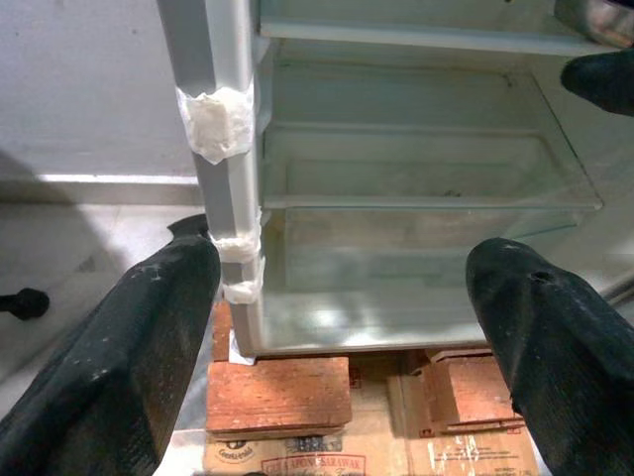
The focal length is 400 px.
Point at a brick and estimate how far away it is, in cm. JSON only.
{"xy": [278, 392], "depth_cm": 56.4}
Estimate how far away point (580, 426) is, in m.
0.06
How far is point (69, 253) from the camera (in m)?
0.83
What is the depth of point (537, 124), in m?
0.53
